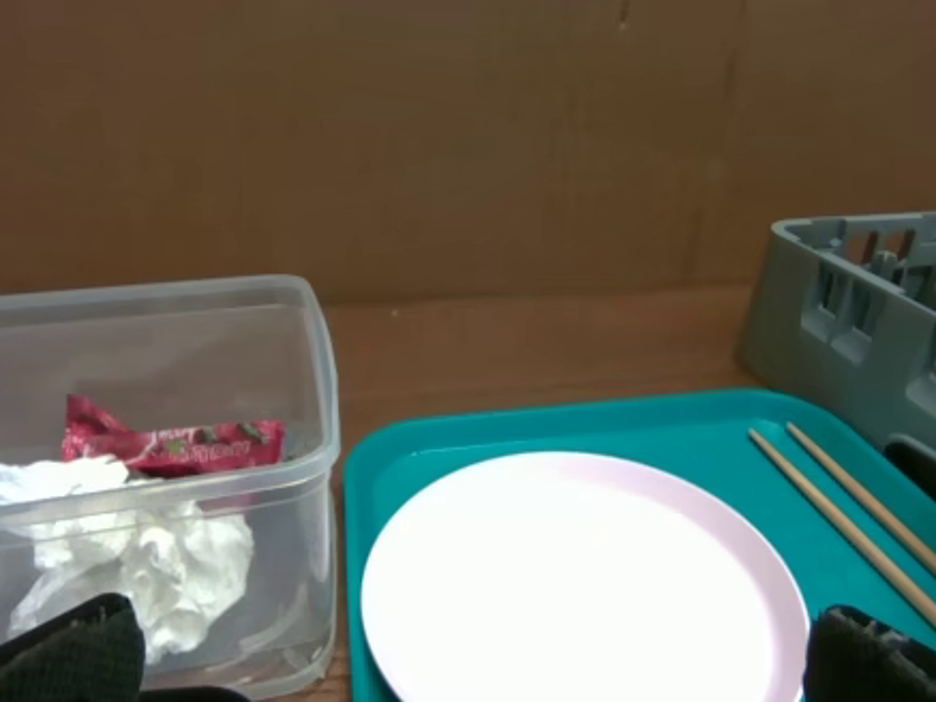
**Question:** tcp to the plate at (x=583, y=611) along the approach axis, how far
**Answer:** 0.160 m

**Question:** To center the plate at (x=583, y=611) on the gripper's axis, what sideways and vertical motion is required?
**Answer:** 0.047 m to the right, 0.150 m down

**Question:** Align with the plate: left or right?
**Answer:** Right

